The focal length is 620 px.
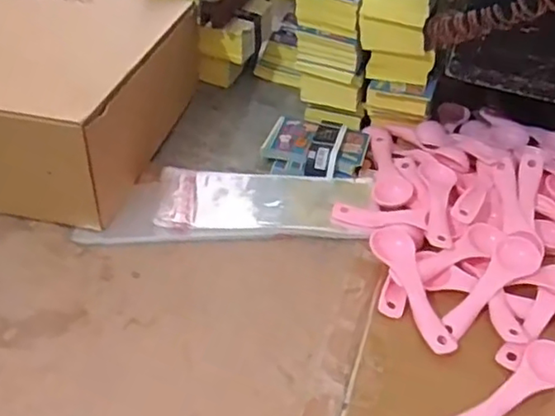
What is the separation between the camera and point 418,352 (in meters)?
0.435

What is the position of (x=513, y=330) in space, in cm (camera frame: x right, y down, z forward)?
(17.0, 8.9, 43.6)

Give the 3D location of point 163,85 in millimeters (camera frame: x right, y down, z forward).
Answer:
(-108, -117, 593)

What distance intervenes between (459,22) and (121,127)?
0.287 metres

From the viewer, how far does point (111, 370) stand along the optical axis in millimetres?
416

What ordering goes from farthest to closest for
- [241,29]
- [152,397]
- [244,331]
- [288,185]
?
[241,29] > [288,185] > [244,331] > [152,397]

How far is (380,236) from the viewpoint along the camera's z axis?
0.493 meters

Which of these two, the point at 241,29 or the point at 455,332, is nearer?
the point at 455,332

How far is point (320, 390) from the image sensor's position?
0.413m

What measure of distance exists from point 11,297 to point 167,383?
13.8 centimetres

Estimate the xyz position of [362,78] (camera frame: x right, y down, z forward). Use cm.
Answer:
(8.5, -13.0, 60.9)

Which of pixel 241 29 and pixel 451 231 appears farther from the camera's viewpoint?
pixel 241 29

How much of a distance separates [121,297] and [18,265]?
3.37 inches

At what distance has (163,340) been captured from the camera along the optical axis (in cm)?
43.3

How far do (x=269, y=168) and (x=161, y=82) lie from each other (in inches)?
5.07

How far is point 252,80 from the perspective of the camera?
734mm

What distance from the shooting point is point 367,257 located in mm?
501

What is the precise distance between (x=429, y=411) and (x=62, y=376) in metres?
0.243

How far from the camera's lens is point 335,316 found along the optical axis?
0.461 meters

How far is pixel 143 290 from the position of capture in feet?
1.541

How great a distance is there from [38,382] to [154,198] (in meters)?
0.180

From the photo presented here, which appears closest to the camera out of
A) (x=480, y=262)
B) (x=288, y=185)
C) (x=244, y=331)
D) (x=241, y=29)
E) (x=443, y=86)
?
(x=244, y=331)

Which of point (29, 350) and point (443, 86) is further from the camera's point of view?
point (443, 86)
